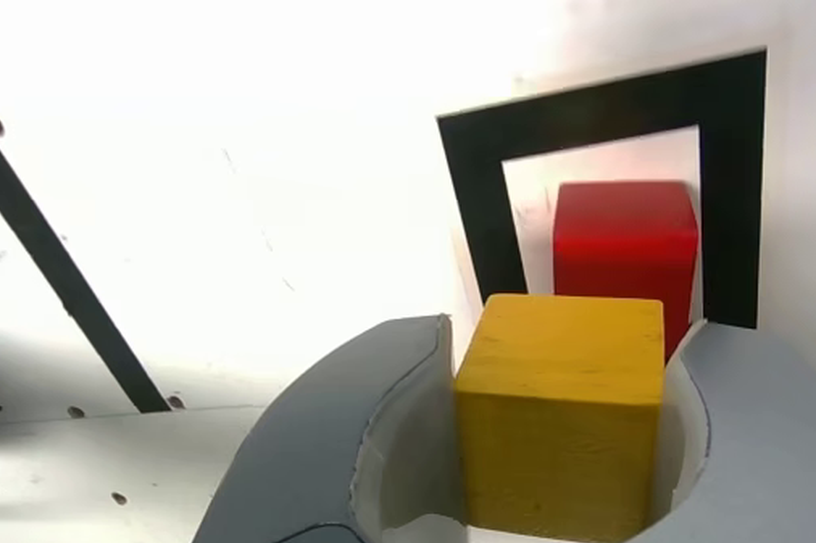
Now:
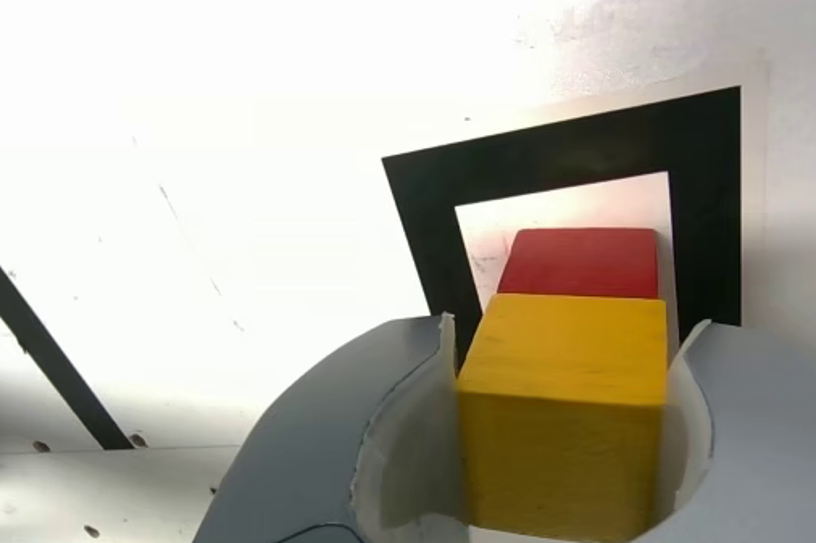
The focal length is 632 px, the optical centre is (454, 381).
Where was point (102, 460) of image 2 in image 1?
[137, 424]
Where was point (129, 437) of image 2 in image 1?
[167, 399]
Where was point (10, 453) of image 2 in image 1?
[43, 420]
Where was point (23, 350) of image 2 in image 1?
[67, 313]
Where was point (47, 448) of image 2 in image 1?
[82, 414]
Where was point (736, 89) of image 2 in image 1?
[762, 52]
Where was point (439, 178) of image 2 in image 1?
[488, 136]
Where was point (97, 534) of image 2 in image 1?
[124, 500]
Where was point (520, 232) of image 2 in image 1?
[561, 186]
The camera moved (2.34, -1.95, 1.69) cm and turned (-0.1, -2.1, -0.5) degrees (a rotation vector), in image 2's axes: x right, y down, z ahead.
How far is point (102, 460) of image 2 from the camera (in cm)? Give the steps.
Match in image 1: (137, 424)
Lens distortion: small
Corrected for the turn = (137, 424) rotated by (0.1, 2.1, 0.5) degrees = (165, 420)
Disparity in x = 165 - 102 = 63 px
Pixels from centre = 165 - 454 = -289 px
Depth = (focal length · move right - pixels from centre · move ahead) / disparity = (632 · 2.34 - (-289) · 1.69) / 63 = (1478.88 - (-488.41)) / 63 = 1967.29 / 63 = 31.2 cm
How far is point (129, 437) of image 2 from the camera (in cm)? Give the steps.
Match in image 1: (167, 399)
Lens distortion: small
Corrected for the turn = (167, 399) rotated by (0.1, 2.1, 0.5) degrees = (194, 395)
Disparity in x = 194 - 129 = 65 px
Pixels from centre = 194 - 454 = -260 px
Depth = (focal length · move right - pixels from centre · move ahead) / disparity = (632 · 2.34 - (-260) · 1.69) / 65 = (1478.88 - (-439.4)) / 65 = 1918.28 / 65 = 29.5 cm
